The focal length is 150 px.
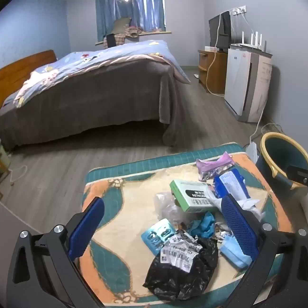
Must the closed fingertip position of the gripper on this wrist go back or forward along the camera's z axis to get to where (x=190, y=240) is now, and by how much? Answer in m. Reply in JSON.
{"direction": "forward", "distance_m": 0.081}

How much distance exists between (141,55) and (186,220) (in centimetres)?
75.2

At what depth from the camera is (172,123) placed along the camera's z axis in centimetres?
79.8

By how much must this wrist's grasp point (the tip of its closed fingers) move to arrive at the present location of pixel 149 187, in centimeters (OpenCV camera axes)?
(-2.1, 5.0, 24.6)

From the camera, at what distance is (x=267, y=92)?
31.07 inches

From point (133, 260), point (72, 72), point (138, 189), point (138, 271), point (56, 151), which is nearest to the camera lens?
point (138, 271)

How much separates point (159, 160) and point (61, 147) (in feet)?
2.986

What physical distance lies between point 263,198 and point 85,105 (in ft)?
3.080

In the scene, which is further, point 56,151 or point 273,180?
point 56,151

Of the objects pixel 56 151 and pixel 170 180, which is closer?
pixel 170 180

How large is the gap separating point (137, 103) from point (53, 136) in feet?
2.417

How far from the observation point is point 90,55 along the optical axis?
61.12 inches

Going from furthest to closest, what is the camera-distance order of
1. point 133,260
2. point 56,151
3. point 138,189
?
point 56,151
point 138,189
point 133,260

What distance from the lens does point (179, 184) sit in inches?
10.64

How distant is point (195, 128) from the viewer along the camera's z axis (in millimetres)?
965

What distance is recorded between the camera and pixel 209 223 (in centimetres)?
25.0

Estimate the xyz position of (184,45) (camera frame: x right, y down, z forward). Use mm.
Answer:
(604, -2290, 2404)

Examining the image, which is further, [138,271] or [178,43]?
[178,43]

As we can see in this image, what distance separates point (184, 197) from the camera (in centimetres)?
24.5

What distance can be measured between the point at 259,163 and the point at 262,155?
0.135ft

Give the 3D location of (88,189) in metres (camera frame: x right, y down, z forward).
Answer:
(-0.188, 0.102, 0.380)

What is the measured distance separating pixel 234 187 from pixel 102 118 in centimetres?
78.5

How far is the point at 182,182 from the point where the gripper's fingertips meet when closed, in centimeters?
16.4

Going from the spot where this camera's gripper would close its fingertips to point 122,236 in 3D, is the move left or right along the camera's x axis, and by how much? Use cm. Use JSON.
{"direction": "left", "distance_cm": 8.1}

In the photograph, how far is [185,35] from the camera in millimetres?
2235

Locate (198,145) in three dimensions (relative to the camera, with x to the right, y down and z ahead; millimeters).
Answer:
(264, -47, 829)

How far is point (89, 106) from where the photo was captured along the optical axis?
0.781 m
